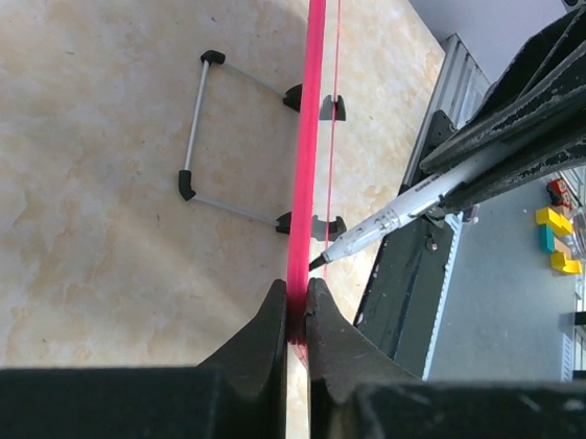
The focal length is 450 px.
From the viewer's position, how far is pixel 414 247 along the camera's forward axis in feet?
1.897

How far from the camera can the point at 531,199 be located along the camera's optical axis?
86.3cm

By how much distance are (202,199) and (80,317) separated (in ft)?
0.451

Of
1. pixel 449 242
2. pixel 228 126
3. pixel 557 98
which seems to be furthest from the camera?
pixel 449 242

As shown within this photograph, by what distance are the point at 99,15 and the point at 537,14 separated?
27.60 inches

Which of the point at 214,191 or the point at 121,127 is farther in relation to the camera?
the point at 214,191

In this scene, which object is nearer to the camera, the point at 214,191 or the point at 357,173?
the point at 214,191

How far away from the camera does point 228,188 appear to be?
419 millimetres

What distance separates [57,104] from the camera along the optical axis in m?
0.338

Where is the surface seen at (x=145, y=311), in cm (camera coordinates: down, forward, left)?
(7.0, 34.2, 11.2)

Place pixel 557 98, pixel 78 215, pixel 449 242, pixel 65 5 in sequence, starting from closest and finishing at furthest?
1. pixel 557 98
2. pixel 78 215
3. pixel 65 5
4. pixel 449 242

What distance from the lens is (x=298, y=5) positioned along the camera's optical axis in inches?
21.76

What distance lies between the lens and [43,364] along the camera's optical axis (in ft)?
0.954

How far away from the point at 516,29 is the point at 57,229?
2.616ft

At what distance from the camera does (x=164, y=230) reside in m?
0.368

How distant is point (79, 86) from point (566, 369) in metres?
0.864

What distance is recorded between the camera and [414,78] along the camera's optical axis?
0.694 m

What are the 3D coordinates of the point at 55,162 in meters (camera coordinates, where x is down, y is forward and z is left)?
(-0.041, 0.328, 0.171)

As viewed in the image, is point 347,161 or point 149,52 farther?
point 347,161

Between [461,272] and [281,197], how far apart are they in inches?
12.70

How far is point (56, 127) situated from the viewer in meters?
0.334

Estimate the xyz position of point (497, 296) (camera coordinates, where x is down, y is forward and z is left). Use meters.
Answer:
(0.120, 0.687, -0.317)

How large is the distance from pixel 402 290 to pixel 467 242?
0.186 meters
